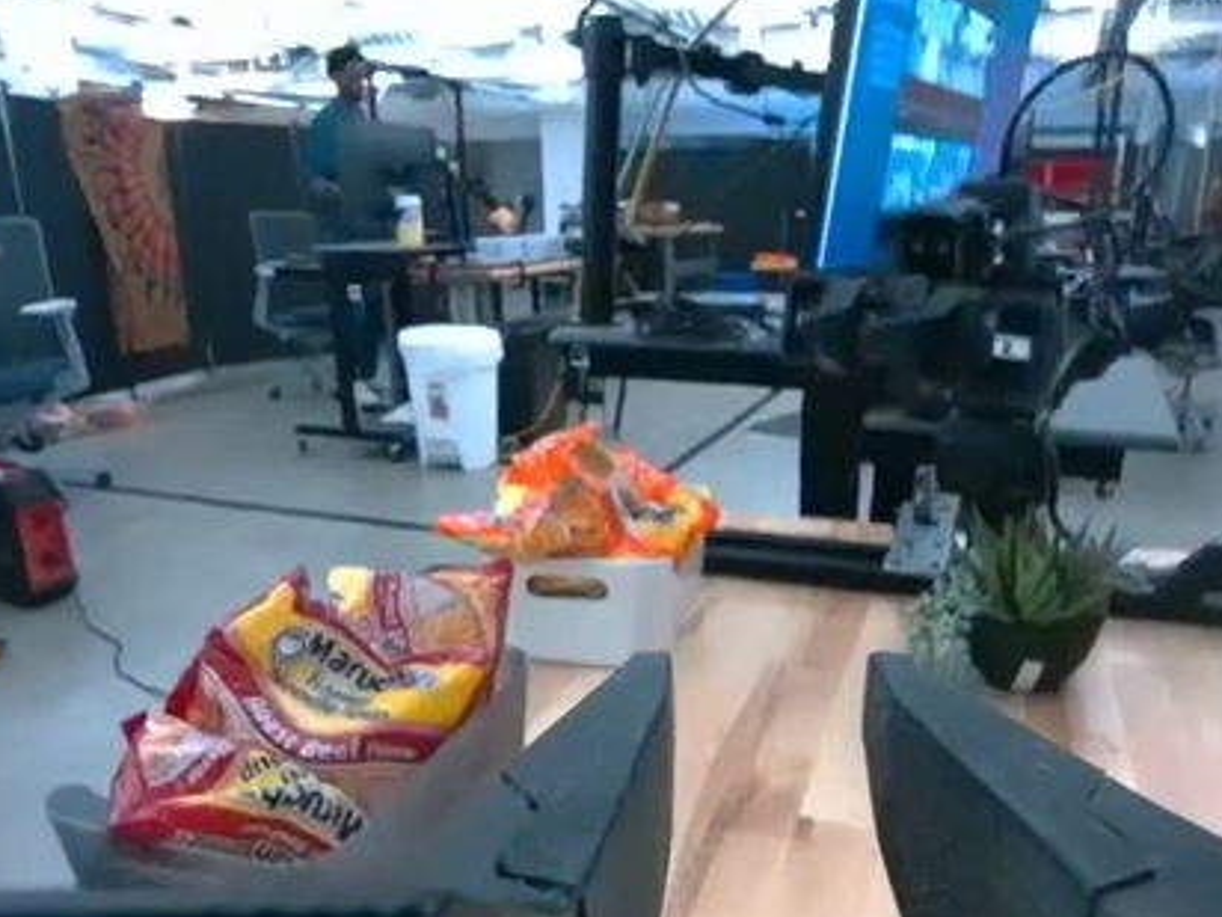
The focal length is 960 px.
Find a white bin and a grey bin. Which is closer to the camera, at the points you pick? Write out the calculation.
White bin: at (449, 351), depth ~ 398.6 cm
Grey bin: at (481, 749), depth ~ 46.0 cm
Compare the depths: 46.0 < 398.6
Closer to the camera: grey bin
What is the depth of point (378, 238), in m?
4.165
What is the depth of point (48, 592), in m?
2.897
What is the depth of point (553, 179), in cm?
502.1
